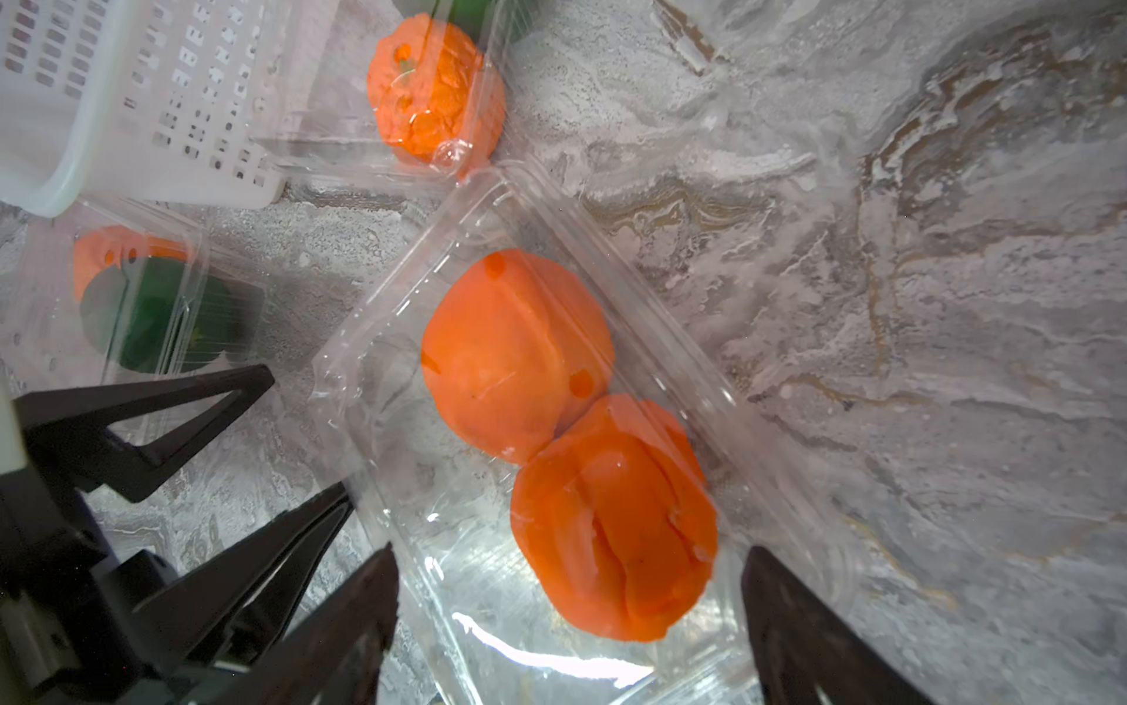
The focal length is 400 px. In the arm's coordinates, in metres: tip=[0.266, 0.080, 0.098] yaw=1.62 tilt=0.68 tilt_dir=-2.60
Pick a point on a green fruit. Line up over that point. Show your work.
Green fruit: pixel (127, 333)
Where the gripper would land: (598, 534)
Offset right in the picture ≈ -0.259 m
Offset up in the picture ≈ 0.068 m
Picture right, in the arm's axes = (cos(yaw), sin(yaw)) = (cos(1.62), sin(1.62)) = (-0.049, 0.999)
Picture up, in the arm's axes = (-sin(yaw), cos(yaw)) = (-0.999, -0.049)
Move = offset right * picture right + offset up * picture up = -0.259 * (-0.049, 0.999) + 0.068 * (-0.999, -0.049) = (-0.055, -0.262) m
Goal = tip + move = (0.266, 0.080) + (-0.055, -0.262) = (0.211, -0.182) m
Distance to move = sqrt((-0.055)^2 + (-0.262)^2) = 0.268 m
Lined up to begin with (within 0.02 m)? 0.268 >= 0.02, so no
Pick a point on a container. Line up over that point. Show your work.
Container: pixel (432, 490)
Where the gripper would land: (598, 534)
Offset right in the picture ≈ -0.114 m
Offset up in the picture ≈ -0.009 m, after correcting for the viewing angle (in raw pixels, the point is above the landing spot)
Picture right, in the arm's axes = (cos(yaw), sin(yaw)) = (cos(1.62), sin(1.62)) = (-0.049, 0.999)
Picture up, in the arm's axes = (-sin(yaw), cos(yaw)) = (-0.999, -0.049)
Move = offset right * picture right + offset up * picture up = -0.114 * (-0.049, 0.999) + (-0.009) * (-0.999, -0.049) = (0.015, -0.113) m
Goal = tip + move = (0.266, 0.080) + (0.015, -0.113) = (0.281, -0.033) m
Distance to move = sqrt(0.015^2 + (-0.113)^2) = 0.114 m
Lined up to begin with (within 0.02 m)? 0.114 >= 0.02, so no
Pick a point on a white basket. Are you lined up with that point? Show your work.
White basket: pixel (123, 77)
Where the gripper would land: (598, 534)
Offset right in the picture ≈ -0.213 m
Offset up in the picture ≈ 0.173 m
Picture right, in the arm's axes = (cos(yaw), sin(yaw)) = (cos(1.62), sin(1.62)) = (-0.049, 0.999)
Picture up, in the arm's axes = (-sin(yaw), cos(yaw)) = (-0.999, -0.049)
Move = offset right * picture right + offset up * picture up = -0.213 * (-0.049, 0.999) + 0.173 * (-0.999, -0.049) = (-0.162, -0.221) m
Goal = tip + move = (0.266, 0.080) + (-0.162, -0.221) = (0.104, -0.141) m
Distance to move = sqrt((-0.162)^2 + (-0.221)^2) = 0.274 m
Lined up (within 0.02 m)? 0.274 >= 0.02, so no
